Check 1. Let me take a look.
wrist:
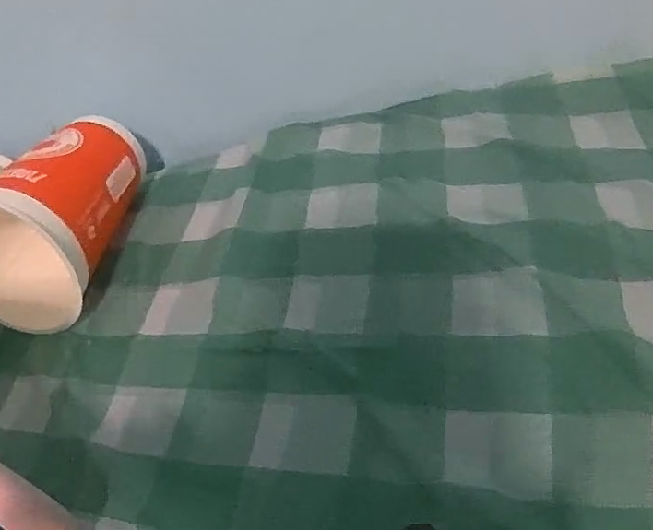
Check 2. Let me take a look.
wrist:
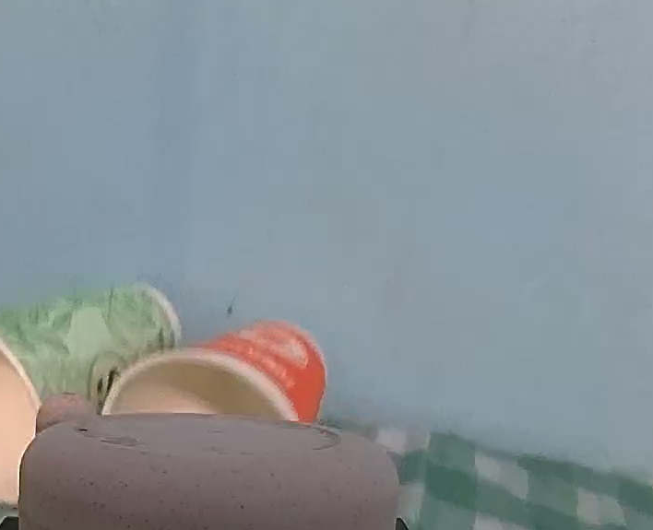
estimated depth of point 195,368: 207mm
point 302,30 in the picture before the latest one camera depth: 292mm
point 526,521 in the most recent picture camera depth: 269mm
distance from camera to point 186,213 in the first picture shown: 298mm
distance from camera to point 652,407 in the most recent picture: 316mm
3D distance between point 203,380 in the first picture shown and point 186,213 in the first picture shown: 114mm
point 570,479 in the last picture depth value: 313mm
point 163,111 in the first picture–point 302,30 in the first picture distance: 98mm
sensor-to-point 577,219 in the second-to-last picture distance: 219mm
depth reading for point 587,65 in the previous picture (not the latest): 290mm
